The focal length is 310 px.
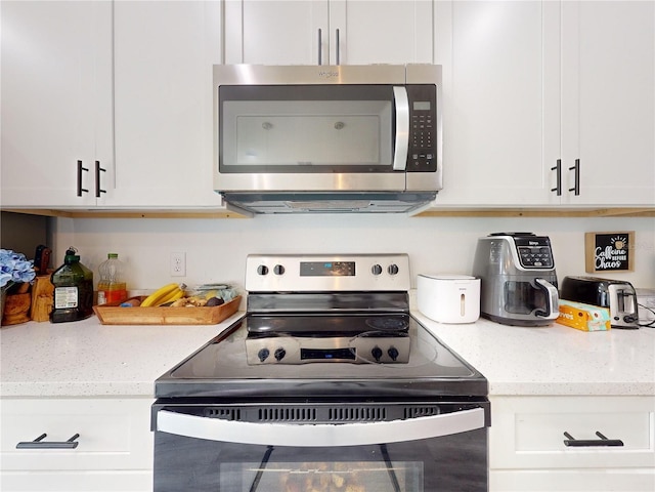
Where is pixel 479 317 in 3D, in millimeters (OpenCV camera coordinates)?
(611, 286, 1266)

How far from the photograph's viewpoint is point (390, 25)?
1.10 meters

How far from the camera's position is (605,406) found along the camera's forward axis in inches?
29.1

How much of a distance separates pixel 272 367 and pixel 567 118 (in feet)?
4.16

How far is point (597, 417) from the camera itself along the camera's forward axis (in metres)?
0.74

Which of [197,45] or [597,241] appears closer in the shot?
[197,45]

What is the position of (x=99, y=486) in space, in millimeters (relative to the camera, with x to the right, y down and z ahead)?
(-528, 557, 730)

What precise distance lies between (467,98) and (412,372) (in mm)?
932

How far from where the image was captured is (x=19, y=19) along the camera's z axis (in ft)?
3.65

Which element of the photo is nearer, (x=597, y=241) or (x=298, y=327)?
(x=298, y=327)

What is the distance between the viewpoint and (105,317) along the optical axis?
1.17 m

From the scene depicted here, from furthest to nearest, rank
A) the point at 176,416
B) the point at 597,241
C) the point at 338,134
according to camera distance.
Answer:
1. the point at 597,241
2. the point at 338,134
3. the point at 176,416

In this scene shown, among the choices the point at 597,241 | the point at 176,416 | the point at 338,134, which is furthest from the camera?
the point at 597,241

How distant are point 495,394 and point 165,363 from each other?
0.81 m

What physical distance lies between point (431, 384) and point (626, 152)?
112cm

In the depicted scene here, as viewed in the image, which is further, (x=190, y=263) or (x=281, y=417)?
(x=190, y=263)

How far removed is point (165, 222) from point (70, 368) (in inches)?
30.6

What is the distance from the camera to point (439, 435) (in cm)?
67

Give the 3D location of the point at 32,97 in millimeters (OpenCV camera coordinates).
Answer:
(-1038, -520, 1107)

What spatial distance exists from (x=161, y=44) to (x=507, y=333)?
1.56 meters

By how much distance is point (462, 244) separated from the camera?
1.44m

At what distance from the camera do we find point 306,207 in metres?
1.28

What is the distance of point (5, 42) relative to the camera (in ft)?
3.63
